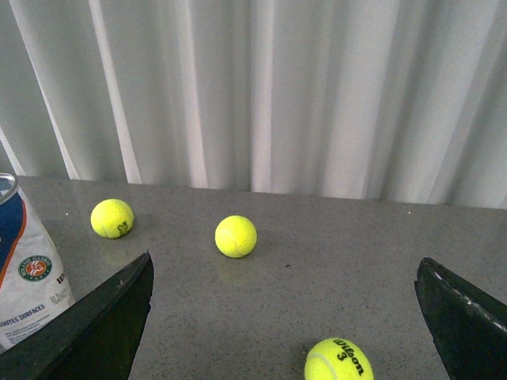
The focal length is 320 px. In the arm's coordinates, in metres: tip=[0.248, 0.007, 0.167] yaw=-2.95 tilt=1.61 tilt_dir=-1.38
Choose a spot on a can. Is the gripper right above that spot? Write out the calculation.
Can: pixel (28, 270)
Going straight down, the gripper lands: below the image
Offset right in the image ≈ -0.221 m
Offset up in the image ≈ 0.144 m
Image right, in the arm's axes = (cos(yaw), sin(yaw)) = (cos(-2.95), sin(-2.95)) = (-0.982, -0.190)
Image up, in the arm's axes = (-sin(yaw), cos(yaw)) = (0.190, -0.982)
Move = offset right × image right + offset up × image up = -0.221 × (-0.982, -0.190) + 0.144 × (0.190, -0.982) = (0.244, -0.099) m
Goal = tip + move = (0.248, 0.007) + (0.244, -0.099) = (0.492, -0.092) m
Length of the move = √(0.244² + (-0.099)²) = 0.263 m
Lined up (within 0.02 m)? 0.263 ≥ 0.02, so no
